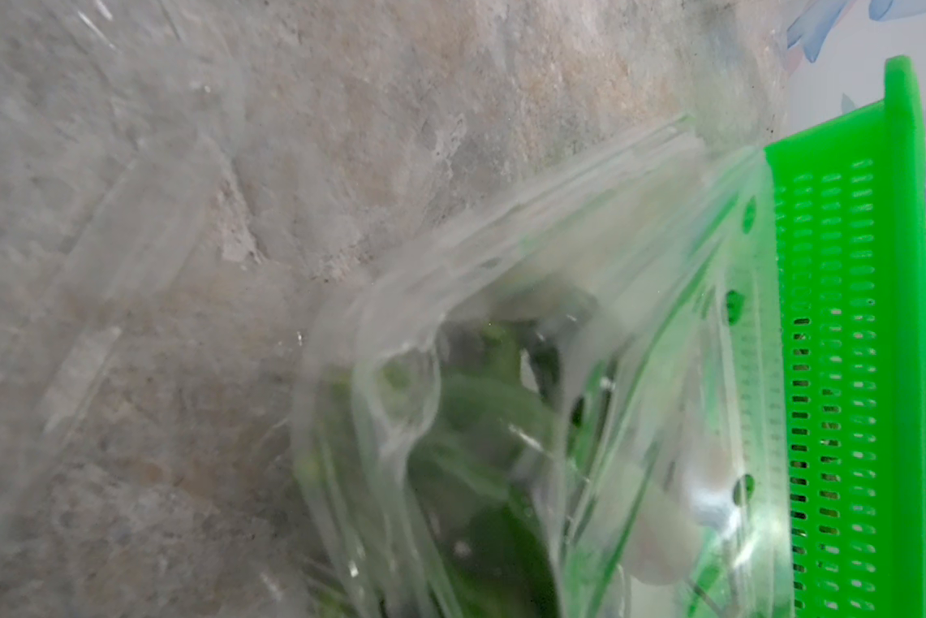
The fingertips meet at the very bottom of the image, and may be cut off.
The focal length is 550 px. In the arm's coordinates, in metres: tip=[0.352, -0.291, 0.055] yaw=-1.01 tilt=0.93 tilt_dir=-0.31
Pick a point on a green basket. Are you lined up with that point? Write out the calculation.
Green basket: pixel (848, 169)
Where the gripper would land if it went straight down: (285, 557)
Offset right in the picture ≈ 0.260 m
Offset up in the picture ≈ 0.125 m
Picture right, in the arm's axes = (cos(yaw), sin(yaw)) = (cos(-1.01), sin(-1.01)) = (0.532, -0.847)
Picture up, in the arm's axes = (-sin(yaw), cos(yaw)) = (0.847, 0.532)
Move = offset right × picture right + offset up × picture up = 0.260 × (0.532, -0.847) + 0.125 × (0.847, 0.532) = (0.244, -0.154) m
Goal = tip + move = (0.352, -0.291) + (0.244, -0.154) = (0.596, -0.445) m
Distance to move = √(0.244² + (-0.154)²) = 0.289 m
Lined up (within 0.02 m)? 0.289 ≥ 0.02, so no
